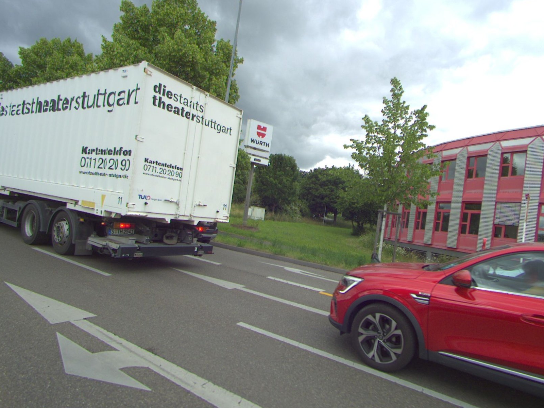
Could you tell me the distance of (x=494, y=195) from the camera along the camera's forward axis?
61.4 ft

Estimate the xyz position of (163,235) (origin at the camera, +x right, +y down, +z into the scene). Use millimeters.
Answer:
(-2285, 650, 7246)

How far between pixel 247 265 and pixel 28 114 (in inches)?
254

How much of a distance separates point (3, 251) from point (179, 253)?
3.55 meters

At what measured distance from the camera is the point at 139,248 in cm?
656

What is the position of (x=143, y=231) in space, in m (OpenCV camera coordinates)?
(-2.45, 0.52, 6.60)

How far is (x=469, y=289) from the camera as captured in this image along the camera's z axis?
3017 mm

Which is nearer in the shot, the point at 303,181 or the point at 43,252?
the point at 43,252

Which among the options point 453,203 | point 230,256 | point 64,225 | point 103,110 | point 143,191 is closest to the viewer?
point 143,191

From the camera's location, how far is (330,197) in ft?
179

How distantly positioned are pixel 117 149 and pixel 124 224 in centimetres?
133

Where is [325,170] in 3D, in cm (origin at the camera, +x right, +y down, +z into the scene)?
(956, -568, 5870)

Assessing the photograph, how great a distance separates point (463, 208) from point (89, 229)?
20670 mm

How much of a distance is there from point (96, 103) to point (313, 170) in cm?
5288

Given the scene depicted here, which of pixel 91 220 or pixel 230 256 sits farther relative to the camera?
pixel 230 256

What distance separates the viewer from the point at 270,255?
1146cm

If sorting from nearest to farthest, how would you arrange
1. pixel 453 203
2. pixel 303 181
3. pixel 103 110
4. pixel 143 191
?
1. pixel 143 191
2. pixel 103 110
3. pixel 453 203
4. pixel 303 181

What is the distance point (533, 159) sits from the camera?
17.2 m

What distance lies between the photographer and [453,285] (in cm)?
311

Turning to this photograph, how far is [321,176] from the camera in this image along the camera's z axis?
57.8 meters

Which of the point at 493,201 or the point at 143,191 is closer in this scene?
the point at 143,191

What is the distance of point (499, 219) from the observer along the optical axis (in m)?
18.3

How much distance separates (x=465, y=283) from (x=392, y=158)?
27.6ft
